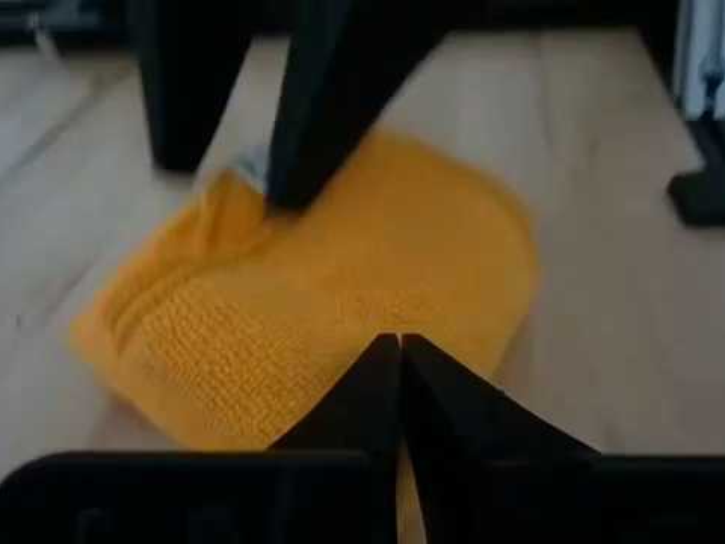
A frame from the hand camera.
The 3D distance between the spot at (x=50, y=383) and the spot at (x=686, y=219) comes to 22.7 centimetres.
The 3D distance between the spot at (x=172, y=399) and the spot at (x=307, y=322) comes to 3.7 centimetres.
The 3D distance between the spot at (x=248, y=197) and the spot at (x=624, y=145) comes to 17.4 centimetres.
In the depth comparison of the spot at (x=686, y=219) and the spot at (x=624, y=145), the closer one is the spot at (x=686, y=219).
